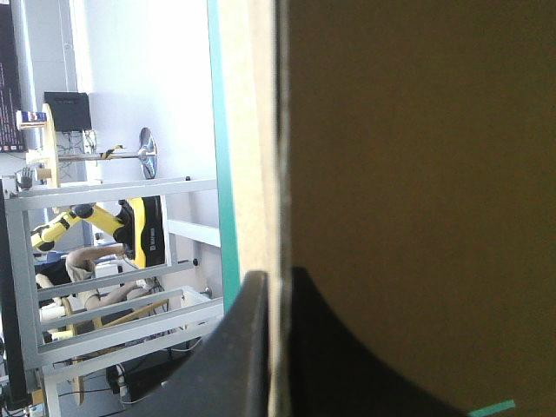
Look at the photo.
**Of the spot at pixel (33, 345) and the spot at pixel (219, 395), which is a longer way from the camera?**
The spot at pixel (33, 345) lies farther out.

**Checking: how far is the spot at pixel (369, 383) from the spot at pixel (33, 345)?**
Best guess: 1.216 metres.

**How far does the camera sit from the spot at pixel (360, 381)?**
Looks like 0.066 metres.

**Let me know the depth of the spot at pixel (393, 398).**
About 0.061 metres from the camera.

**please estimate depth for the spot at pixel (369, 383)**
0.066 metres.

